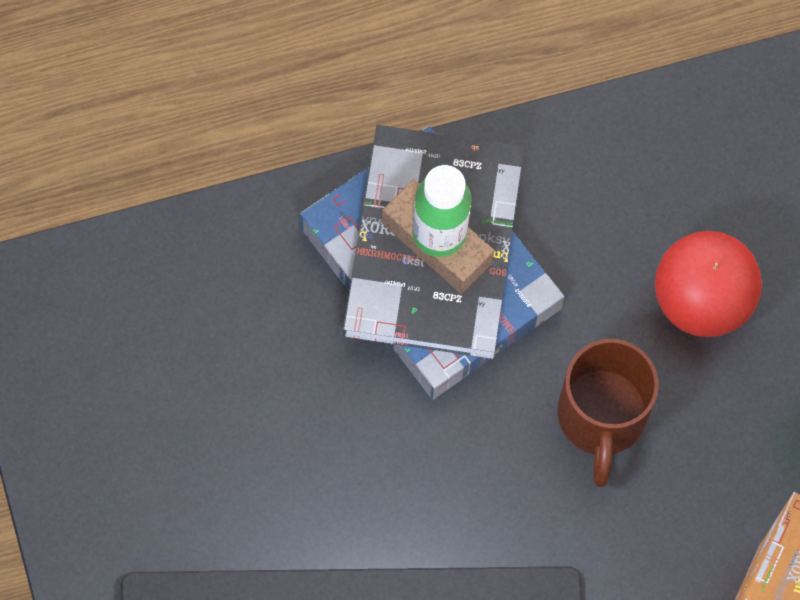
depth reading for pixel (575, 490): 2.24 m.
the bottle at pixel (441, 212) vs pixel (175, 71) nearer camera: The bottle at pixel (441, 212).
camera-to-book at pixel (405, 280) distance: 2.23 m.
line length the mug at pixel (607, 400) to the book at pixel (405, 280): 0.19 m.
